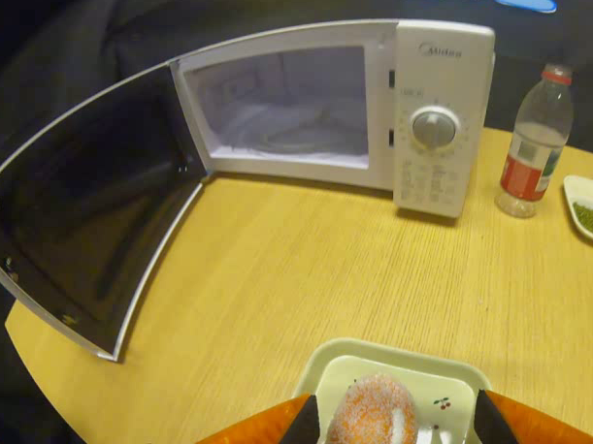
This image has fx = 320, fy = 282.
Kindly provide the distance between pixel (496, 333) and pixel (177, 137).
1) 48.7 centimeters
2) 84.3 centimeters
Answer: 1
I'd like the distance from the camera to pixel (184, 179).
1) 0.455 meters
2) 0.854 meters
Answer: 1
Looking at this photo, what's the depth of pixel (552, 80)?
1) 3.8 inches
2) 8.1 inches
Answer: 2
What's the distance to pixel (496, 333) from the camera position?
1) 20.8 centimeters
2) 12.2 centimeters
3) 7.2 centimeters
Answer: 1
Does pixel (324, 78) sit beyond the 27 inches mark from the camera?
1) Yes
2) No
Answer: 2
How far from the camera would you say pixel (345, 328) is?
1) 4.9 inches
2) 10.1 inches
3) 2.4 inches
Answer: 2
